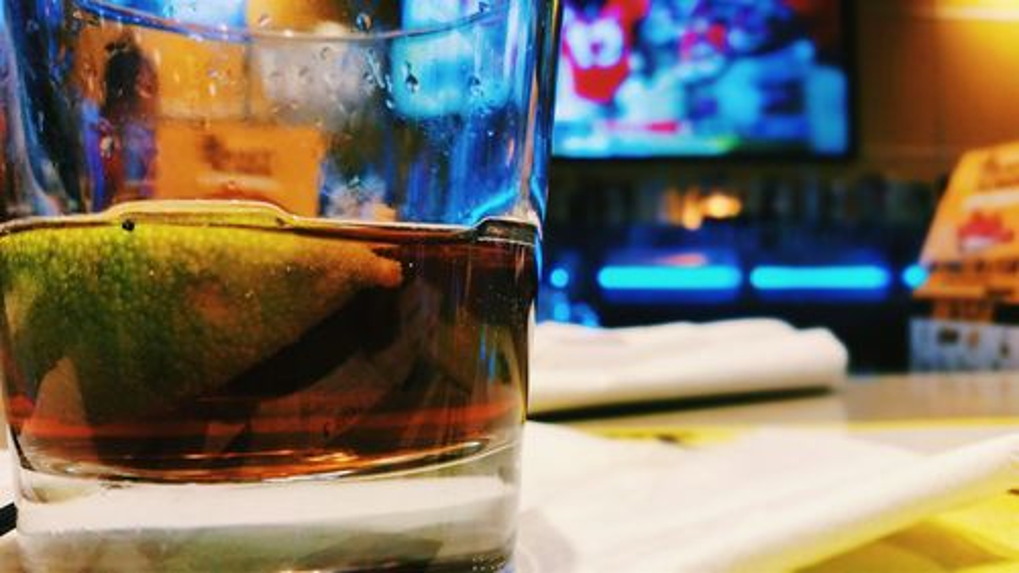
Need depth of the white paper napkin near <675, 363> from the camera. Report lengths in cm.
69.1
